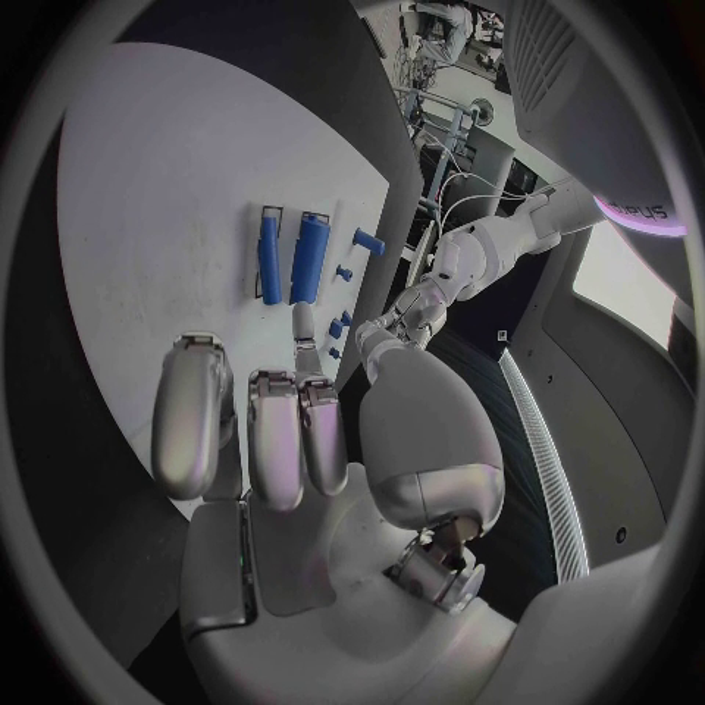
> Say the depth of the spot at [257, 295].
Maybe 14 centimetres.
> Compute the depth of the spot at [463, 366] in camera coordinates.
The depth is 214 centimetres.
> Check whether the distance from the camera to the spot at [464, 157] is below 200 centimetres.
yes
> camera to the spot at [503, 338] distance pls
Maybe 278 centimetres.
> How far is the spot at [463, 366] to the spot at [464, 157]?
178 centimetres
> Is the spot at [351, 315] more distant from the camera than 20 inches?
no
